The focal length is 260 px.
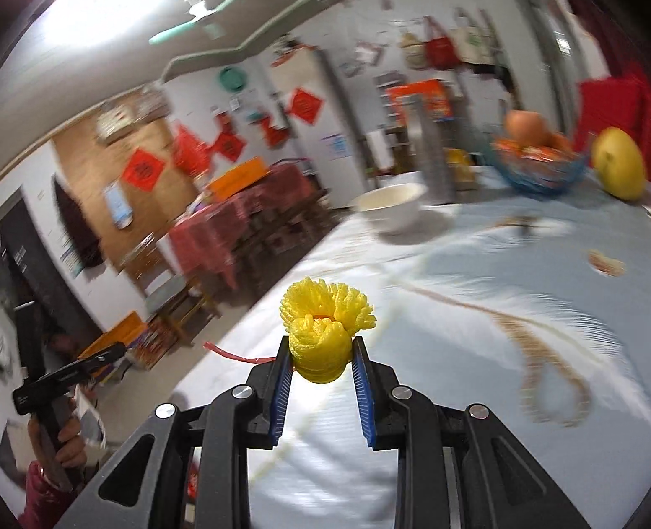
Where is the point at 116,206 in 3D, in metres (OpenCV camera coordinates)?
(-1.714, -0.504, 1.567)

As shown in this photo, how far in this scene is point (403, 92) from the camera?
1642 millimetres

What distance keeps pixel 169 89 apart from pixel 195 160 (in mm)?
911

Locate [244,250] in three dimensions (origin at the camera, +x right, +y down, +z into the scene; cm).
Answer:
(-48.9, -8.5, 150.3)

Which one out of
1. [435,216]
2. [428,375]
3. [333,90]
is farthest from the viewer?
[333,90]

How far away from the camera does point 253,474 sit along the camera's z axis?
15.0 cm

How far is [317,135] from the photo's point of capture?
2.380 metres

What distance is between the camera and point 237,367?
272 millimetres

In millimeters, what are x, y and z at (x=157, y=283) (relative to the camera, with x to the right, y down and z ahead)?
(-1455, 143, 1897)

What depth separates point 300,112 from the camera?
2.291 metres

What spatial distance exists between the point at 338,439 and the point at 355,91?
9.079ft

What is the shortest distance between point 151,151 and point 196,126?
0.549 m

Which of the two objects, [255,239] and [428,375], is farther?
[255,239]

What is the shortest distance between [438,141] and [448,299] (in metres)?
0.303

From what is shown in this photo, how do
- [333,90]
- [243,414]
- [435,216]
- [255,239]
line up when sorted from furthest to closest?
1. [333,90]
2. [255,239]
3. [435,216]
4. [243,414]

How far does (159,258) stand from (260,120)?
1.941 m

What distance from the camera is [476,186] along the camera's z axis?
1.482 ft

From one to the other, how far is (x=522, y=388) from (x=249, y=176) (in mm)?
1730

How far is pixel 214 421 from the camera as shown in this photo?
60 mm

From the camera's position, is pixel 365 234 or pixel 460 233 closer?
pixel 460 233

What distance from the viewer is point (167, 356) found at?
1.747 metres

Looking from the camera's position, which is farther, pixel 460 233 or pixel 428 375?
pixel 460 233

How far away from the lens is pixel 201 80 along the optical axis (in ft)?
6.681
